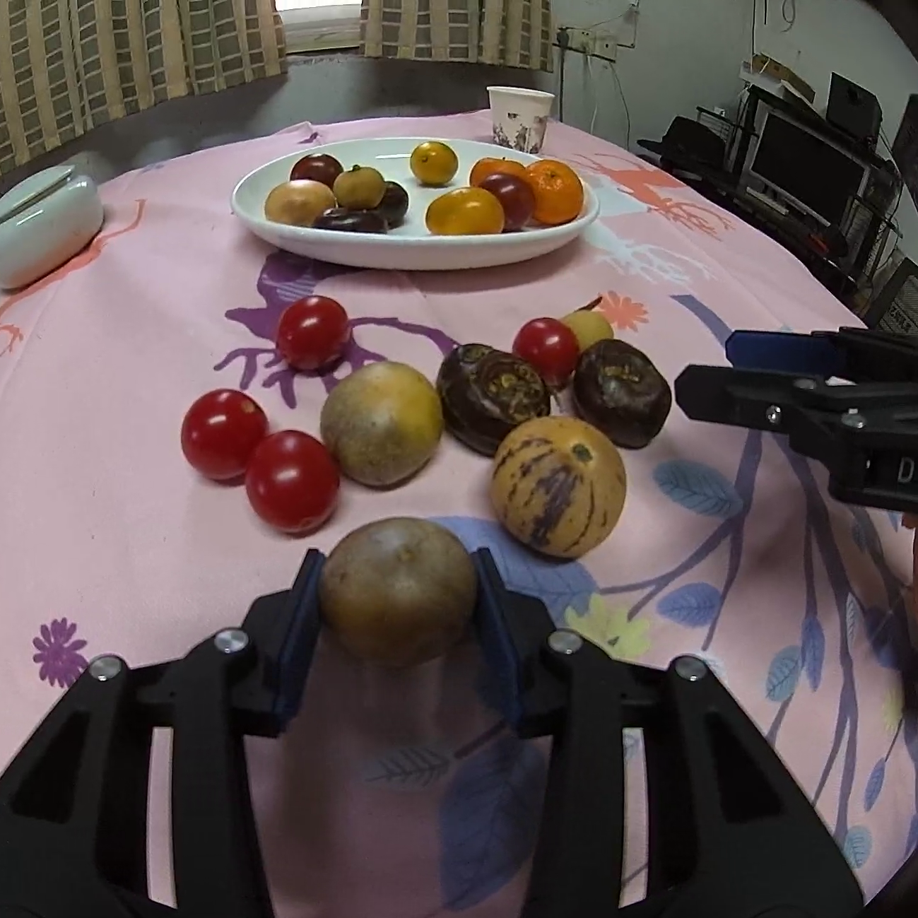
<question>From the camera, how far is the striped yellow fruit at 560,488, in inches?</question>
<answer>Roughly 4.2 in from the viewpoint.</answer>
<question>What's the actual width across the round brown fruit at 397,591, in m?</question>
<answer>It measures about 0.038 m.</answer>
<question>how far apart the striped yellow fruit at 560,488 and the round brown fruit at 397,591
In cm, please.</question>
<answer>Straight line: 4.9 cm.</answer>
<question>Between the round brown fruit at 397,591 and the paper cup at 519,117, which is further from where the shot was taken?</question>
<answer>It would be the paper cup.</answer>
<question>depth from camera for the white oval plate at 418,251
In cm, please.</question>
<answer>Looks like 18.9 cm.</answer>
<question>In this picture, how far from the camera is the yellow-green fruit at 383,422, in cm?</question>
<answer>12.9 cm.</answer>
